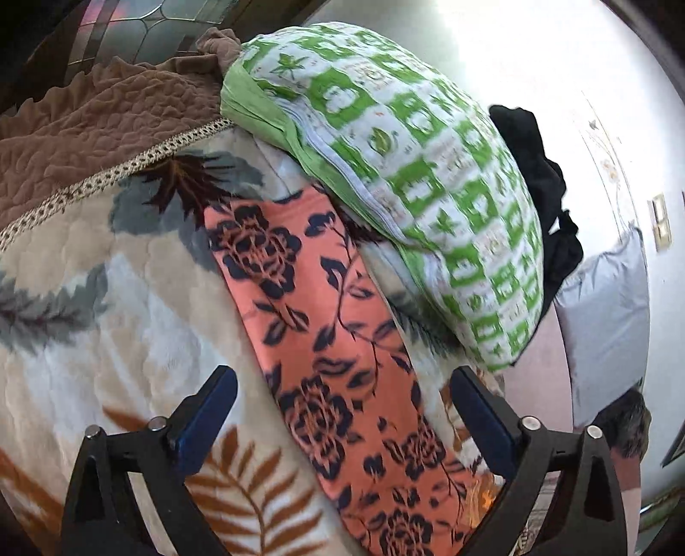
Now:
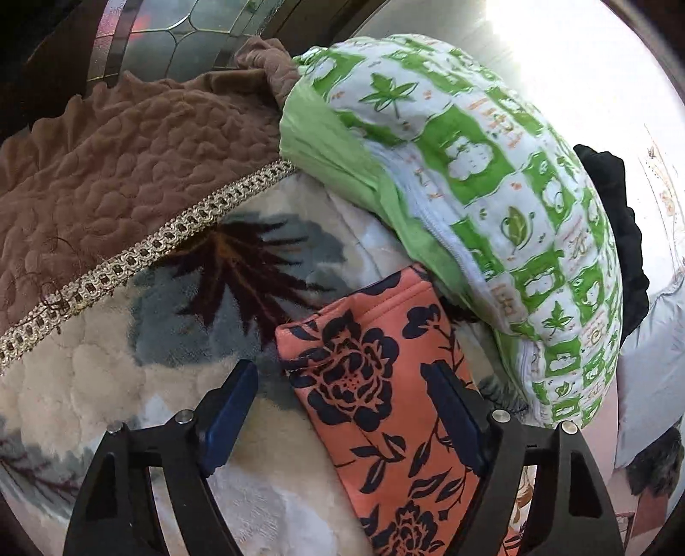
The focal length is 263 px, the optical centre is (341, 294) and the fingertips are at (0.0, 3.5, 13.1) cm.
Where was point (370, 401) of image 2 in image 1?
[275, 276]
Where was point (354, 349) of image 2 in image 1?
[260, 232]
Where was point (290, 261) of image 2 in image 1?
[221, 179]
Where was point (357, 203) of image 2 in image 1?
[274, 145]
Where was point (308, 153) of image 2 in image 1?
[238, 110]
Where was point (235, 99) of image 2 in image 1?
[193, 78]
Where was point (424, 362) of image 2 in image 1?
[323, 255]
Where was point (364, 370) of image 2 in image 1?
[267, 248]
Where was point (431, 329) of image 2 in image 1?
[328, 230]
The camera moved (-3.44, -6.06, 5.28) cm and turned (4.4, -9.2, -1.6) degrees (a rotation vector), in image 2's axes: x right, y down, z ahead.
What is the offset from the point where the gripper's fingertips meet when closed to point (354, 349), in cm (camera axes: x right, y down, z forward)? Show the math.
Match in image 1: (260, 232)
Lens distortion: small
With the camera's turn undone = (260, 232) rotated by (-4.4, 9.2, 1.6) degrees = (307, 253)
Disparity in y = 253 − 349 = -96 px
Pixels from centre = 253 − 294 = -41 px
Depth = (focal length × move down − pixels from centre × move ahead) ÷ disparity = (263 × (-6.06) − (-41) × 5.28) ÷ (-96) = (-1593.78 − (-216.48)) ÷ (-96) = -1377.3 ÷ (-96) = 14.3 cm
Right of the camera = (x − centre x) × depth ÷ focal length = (354 − 341) × 14.3 ÷ 263 = 0.7 cm
Down from the camera = (y − centre y) × depth ÷ focal length = (349 − 294) × 14.3 ÷ 263 = 3.0 cm
Offset = (right, down, depth) − fingertips = (0.7, 3.0, 14.3) − (0.0, 3.5, 13.1) = (0.7, -0.5, 1.2) cm
Would the fingertips close on that exact spot? maybe
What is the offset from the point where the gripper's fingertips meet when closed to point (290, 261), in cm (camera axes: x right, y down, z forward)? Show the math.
Match in image 1: (221, 179)
Lens distortion: too large to triangulate
Depth ≈ 14.8 cm
Right of the camera = (x − centre x) × depth ÷ focal length = (290 − 341) × 14.8 ÷ 263 = -2.9 cm
Down from the camera = (y − centre y) × depth ÷ focal length = (261 − 294) × 14.8 ÷ 263 = -1.9 cm
Offset = (right, down, depth) − fingertips = (-2.9, -1.9, 14.8) − (0.0, 3.5, 13.1) = (-2.9, -5.4, 1.7) cm
Would the fingertips close on that exact spot? no
